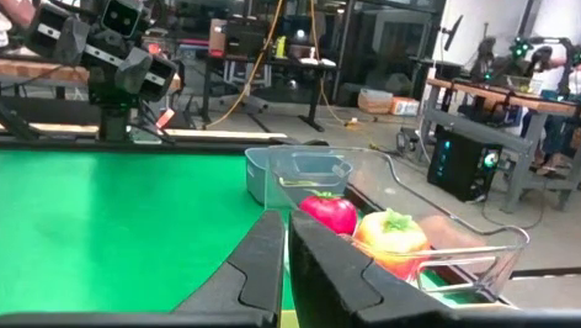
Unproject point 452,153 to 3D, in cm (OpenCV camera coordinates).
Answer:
(122.6, -7.9, 317.5)

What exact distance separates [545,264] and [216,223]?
2489 millimetres

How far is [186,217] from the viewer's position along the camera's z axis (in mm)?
505

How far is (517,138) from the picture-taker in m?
2.971

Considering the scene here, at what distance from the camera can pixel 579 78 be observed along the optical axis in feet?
10.347

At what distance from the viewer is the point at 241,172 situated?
0.693 metres

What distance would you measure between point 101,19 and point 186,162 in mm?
275

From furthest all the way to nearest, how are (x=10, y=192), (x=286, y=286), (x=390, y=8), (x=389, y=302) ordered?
(x=390, y=8) > (x=10, y=192) > (x=286, y=286) > (x=389, y=302)

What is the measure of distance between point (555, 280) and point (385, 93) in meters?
3.443

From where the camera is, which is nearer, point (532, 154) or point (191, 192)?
point (191, 192)

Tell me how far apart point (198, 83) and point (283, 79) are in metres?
1.138

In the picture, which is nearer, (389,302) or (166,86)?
(389,302)

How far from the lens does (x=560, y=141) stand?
3.361 meters

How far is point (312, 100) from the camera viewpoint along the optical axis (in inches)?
174.98

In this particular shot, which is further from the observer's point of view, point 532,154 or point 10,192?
point 532,154

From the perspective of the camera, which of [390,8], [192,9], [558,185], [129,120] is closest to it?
[129,120]

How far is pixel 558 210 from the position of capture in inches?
129.54

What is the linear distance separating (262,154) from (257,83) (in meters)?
3.732

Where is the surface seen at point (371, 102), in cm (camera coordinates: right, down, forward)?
(101.3, -77.8, 522.9)

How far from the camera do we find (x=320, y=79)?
4.249 meters

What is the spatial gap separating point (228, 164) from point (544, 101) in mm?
2880

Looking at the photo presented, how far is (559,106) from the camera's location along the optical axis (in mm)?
2861

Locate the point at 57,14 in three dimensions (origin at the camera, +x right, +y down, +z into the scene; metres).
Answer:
(-0.292, -0.188, 0.474)
